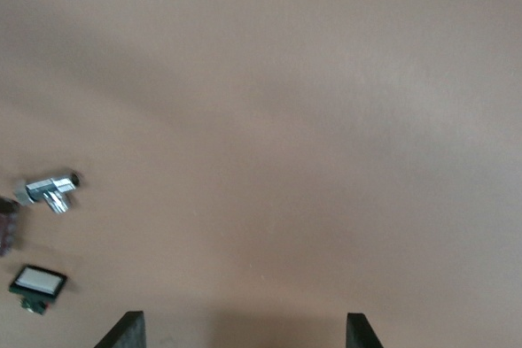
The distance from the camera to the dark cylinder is 35.0 cm.
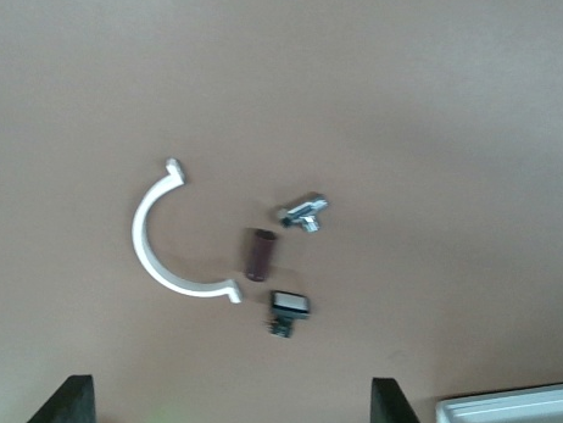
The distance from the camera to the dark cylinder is 59.4 cm.
